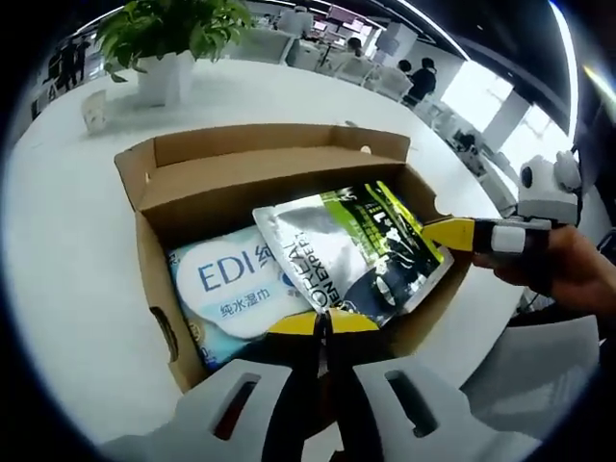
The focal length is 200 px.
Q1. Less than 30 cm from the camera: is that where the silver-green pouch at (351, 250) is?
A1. Yes.

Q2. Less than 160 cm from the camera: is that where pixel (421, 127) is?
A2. Yes.

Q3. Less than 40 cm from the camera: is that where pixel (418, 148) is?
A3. No.

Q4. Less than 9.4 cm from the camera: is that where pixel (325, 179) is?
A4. No.

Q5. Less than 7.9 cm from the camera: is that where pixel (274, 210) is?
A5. No.

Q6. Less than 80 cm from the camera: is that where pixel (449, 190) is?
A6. Yes.

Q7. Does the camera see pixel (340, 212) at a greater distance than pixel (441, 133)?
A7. No.

